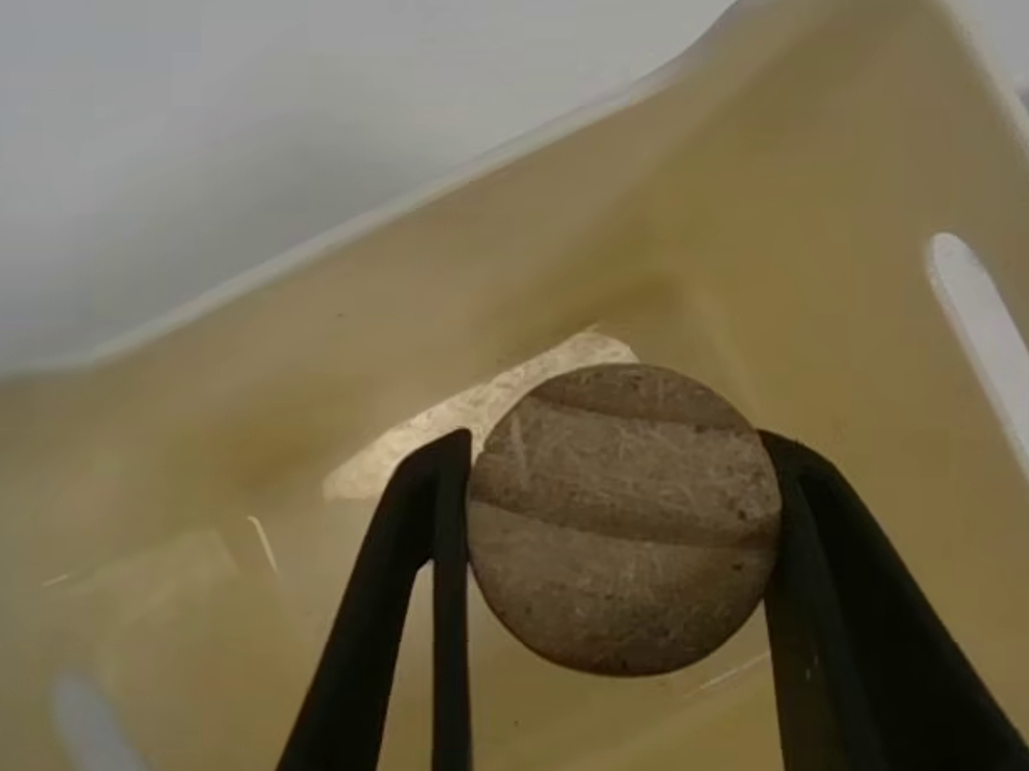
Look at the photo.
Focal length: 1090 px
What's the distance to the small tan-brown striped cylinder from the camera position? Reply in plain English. 111 mm or so.
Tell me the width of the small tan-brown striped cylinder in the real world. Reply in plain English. I'd estimate 32 mm.
